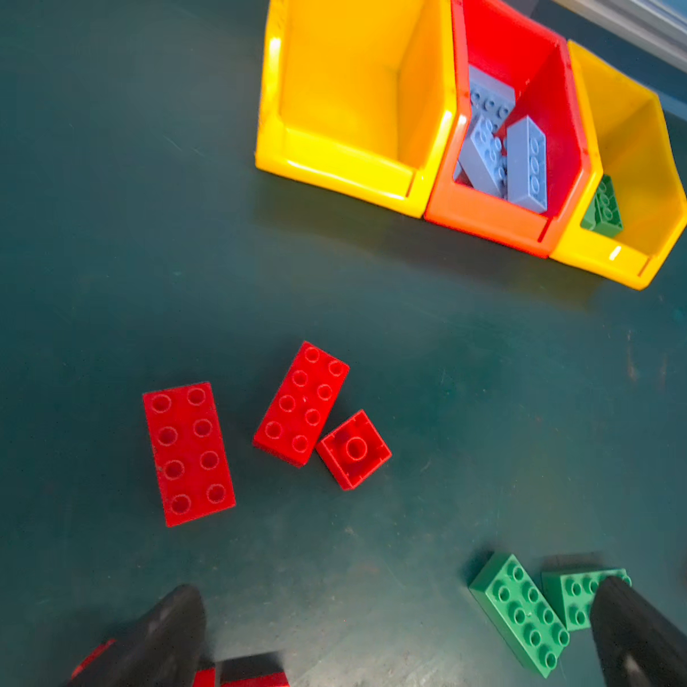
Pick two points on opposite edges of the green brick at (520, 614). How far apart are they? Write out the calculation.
Physical span ≈ 3.5 cm
Opposite edges: (498, 631), (544, 598)
Apparent span = √((544 − 498)² + (631 − 598)²) = 57 px
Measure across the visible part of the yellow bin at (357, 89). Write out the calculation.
Physical span ≈ 12.0 cm
Opposite edges: (261, 94), (455, 110)
Apparent span = √((455 − 261)² + (110 − 94)²) = 195 px
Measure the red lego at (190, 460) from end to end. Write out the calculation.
Physical span ≈ 6.3 cm
Opposite edges: (175, 388), (202, 516)
Apparent span = √((202 − 175)² + (516 − 388)²) = 131 px
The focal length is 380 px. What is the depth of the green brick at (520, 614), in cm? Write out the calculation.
Depth = focal length × physical span ÷ apparent span = 380 × 3.5 ÷ 57 = 23.3 cm
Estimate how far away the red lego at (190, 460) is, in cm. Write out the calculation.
Depth = focal length × physical span ÷ apparent span = 380 × 6.3 ÷ 131 = 18.3 cm
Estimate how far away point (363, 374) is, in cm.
26.3
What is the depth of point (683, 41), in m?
0.46
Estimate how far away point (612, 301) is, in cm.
38.9
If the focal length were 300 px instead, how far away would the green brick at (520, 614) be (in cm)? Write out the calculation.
Depth = focal length × physical span ÷ apparent span = 300 × 3.5 ÷ 57 = 18.4 cm
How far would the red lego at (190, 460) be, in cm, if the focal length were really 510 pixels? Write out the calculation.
Depth = focal length × physical span ÷ apparent span = 510 × 6.3 ÷ 131 = 24.5 cm
